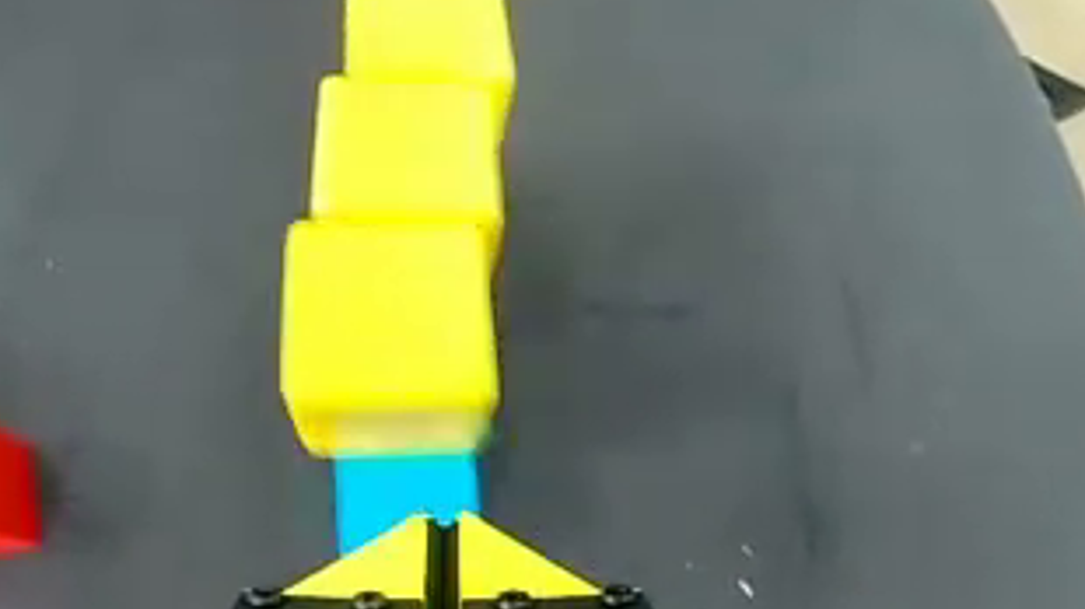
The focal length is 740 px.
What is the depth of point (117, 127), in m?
0.221
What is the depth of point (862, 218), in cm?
23.3
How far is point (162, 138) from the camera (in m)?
0.221
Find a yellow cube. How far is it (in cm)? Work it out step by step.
Pixel: (390, 306)
Edge pixels: (281, 339), (491, 339)
Span in pixels = 491 − 281 = 210 px
Actual span ≈ 3.2 cm
Distance = focal length × actual span ÷ span in pixels = 740 × 3.2 ÷ 210 = 11.3 cm
